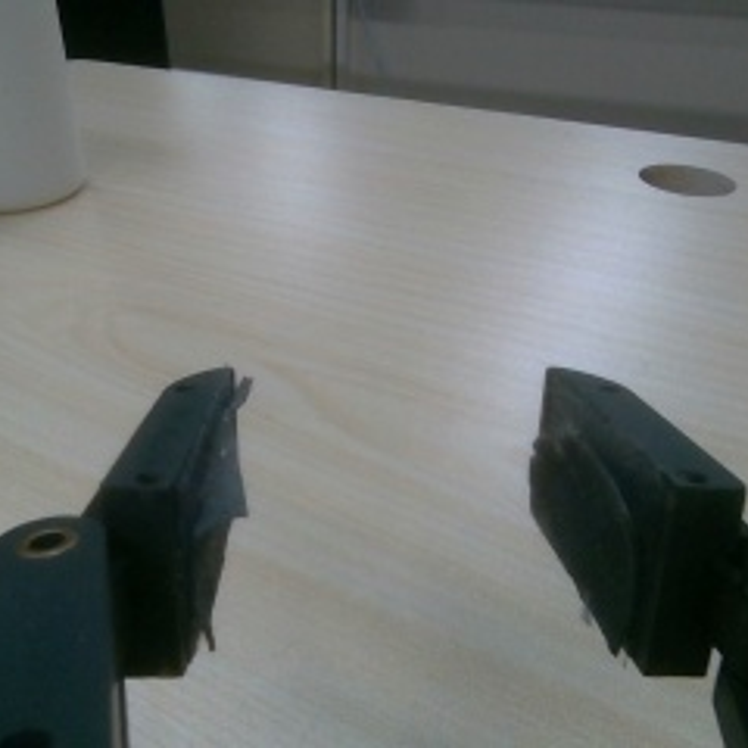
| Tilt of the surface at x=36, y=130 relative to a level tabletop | 86 deg |
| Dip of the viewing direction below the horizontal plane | 36 deg |
